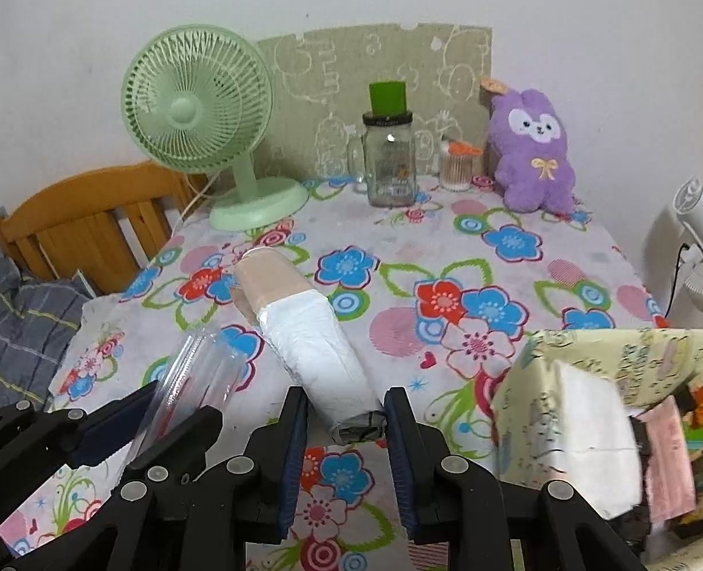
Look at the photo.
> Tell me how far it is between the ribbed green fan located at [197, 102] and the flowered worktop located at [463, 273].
Around 37.6 cm.
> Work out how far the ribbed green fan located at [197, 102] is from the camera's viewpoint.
Around 35.6 cm.
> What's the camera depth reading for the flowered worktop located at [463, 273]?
Around 38.5 cm.
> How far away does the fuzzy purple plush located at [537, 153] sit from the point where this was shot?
Around 44.9 cm.
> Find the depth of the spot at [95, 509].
Around 19.3 cm.
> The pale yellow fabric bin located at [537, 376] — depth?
Around 16.0 cm.
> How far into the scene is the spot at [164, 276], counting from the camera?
Around 45.2 cm.
